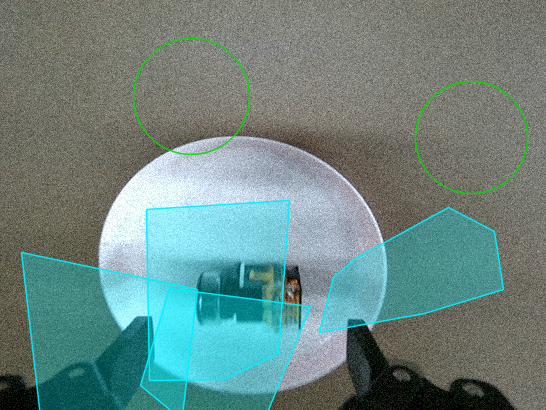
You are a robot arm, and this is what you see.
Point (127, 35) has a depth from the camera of 0.189 meters.
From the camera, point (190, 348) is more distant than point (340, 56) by 0.057 meters.
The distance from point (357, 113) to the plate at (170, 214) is 0.135 meters.
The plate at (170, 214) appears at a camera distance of 0.218 meters.
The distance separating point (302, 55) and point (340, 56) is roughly 0.022 meters.
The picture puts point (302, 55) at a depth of 0.190 meters.
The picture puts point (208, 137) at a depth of 0.206 meters.
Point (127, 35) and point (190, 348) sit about 0.215 meters from each other.
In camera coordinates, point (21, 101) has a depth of 0.201 meters.
